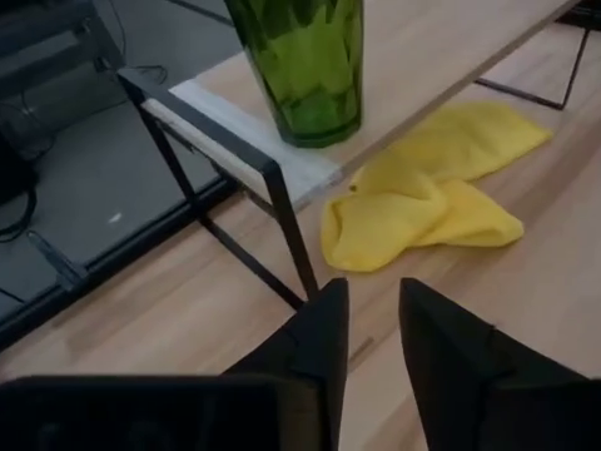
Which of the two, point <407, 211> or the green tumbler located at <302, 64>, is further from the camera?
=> Point <407, 211> is further.
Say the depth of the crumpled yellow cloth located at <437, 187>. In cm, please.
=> The crumpled yellow cloth located at <437, 187> sits about 35.5 centimeters away.
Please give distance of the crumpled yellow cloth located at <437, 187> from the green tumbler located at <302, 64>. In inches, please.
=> Roughly 7.2 inches.
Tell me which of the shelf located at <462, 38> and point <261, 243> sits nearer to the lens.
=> The nearer one is the shelf located at <462, 38>.
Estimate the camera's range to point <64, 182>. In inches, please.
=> Approximately 79.0 inches.
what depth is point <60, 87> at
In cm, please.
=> Estimated at 251.3 centimeters.
